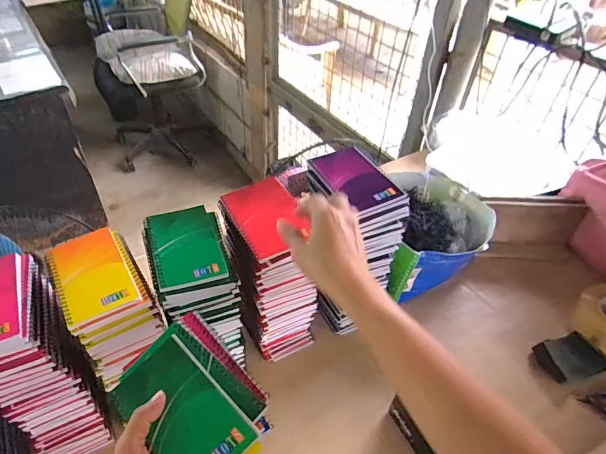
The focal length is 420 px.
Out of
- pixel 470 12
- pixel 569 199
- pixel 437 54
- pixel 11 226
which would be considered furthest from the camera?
pixel 11 226

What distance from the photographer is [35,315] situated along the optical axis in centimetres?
43.8

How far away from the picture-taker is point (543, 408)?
0.722 metres

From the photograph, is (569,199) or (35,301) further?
(569,199)

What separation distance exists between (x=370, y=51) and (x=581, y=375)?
114.6cm

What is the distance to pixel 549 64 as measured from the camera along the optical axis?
108.4cm

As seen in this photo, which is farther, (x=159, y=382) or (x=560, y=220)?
(x=560, y=220)

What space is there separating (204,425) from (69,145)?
2.056 metres

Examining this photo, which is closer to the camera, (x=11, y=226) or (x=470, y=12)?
(x=470, y=12)

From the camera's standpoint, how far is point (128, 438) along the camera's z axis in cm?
32.4

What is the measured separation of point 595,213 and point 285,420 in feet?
2.424

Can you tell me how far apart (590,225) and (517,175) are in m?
0.346

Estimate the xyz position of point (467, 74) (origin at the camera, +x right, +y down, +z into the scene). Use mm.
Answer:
(425, -397, 1224)

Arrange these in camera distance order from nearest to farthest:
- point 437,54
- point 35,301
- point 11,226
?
point 35,301
point 437,54
point 11,226

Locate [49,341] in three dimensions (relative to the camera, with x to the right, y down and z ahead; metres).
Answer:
(-0.300, 0.135, 0.452)

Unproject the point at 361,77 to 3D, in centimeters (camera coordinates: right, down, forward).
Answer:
(19.3, -51.9, 157.7)

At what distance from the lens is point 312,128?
198.2cm

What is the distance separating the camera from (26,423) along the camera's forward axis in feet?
1.558

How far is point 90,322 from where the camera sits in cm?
42.1

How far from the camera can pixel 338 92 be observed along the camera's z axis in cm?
173.1

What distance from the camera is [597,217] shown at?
906 mm

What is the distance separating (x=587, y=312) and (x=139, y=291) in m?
0.782

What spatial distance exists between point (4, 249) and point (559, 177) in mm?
1297
